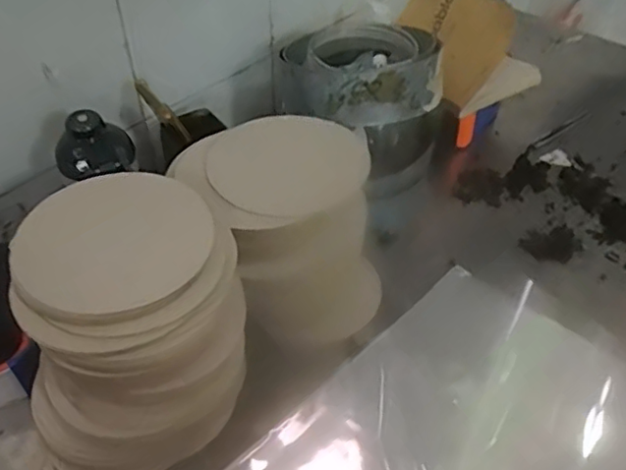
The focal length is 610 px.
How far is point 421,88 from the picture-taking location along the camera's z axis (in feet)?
2.152

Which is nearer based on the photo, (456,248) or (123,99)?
(123,99)

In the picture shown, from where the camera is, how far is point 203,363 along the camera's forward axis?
0.447m

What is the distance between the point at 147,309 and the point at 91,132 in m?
0.214

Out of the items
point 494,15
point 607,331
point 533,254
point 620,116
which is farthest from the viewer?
point 620,116

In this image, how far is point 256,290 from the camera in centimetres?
55.1

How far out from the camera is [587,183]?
0.807 m

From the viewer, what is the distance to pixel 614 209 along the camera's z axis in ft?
2.518

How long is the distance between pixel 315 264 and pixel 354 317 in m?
0.078

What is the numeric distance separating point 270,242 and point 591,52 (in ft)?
2.614

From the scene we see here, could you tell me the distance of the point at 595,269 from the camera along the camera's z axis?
0.702m

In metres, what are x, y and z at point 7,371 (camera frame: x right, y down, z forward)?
(-0.282, 0.125, 0.546)

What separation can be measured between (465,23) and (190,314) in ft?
1.978

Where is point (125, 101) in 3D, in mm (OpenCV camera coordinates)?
(-199, -141, 645)

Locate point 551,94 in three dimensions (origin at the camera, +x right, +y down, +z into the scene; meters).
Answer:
(0.362, -0.212, 0.958)

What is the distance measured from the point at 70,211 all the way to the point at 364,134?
338mm

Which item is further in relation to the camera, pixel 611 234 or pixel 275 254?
pixel 611 234

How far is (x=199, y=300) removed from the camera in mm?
433

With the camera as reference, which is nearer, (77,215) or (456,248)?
(77,215)

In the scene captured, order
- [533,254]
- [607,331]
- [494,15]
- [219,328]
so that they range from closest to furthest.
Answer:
[219,328] < [607,331] < [533,254] < [494,15]

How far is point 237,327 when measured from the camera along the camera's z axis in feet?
1.525

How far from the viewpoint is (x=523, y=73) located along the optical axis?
0.816 m

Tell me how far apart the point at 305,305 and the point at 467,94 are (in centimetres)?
38.7
